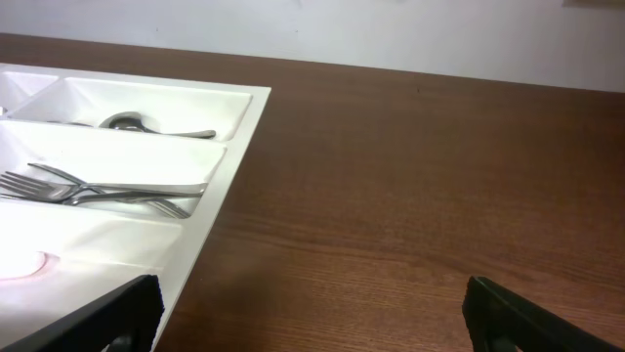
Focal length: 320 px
Q: How far does the hand need to go straight ahead to be even with the spoon @ (124, 121)?
A: 30.9 centimeters more.
Q: How far in front of the tool tip does the fork @ (49, 191) sit along the gripper's axis, ignoring sideways offset?
A: Looks like 20.1 centimeters.
Q: Looking at the gripper, is the spoon @ (124, 121) off to its left or its right?
A: It's left for the spoon @ (124, 121).
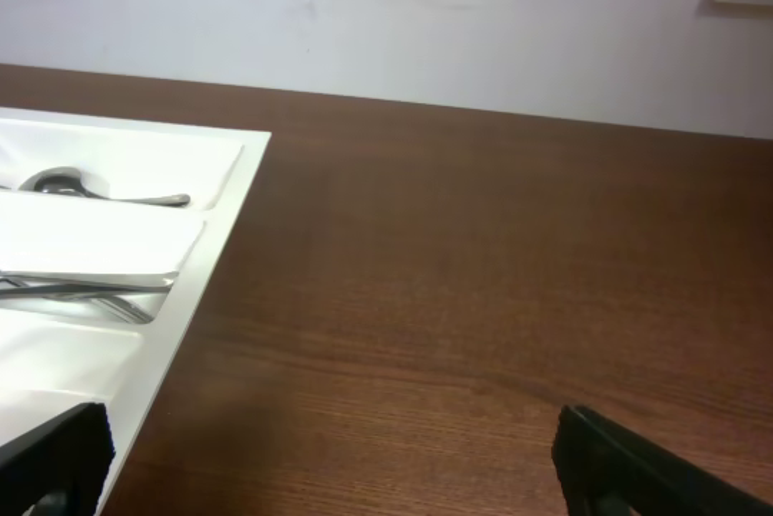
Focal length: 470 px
Q: How far does the hand need to go straight ahead to be even with the spoon @ (56, 181)?
A: 31.0 centimeters more.
Q: Looking at the gripper, is the spoon @ (56, 181) off to its left or its right?
A: It's left for the spoon @ (56, 181).
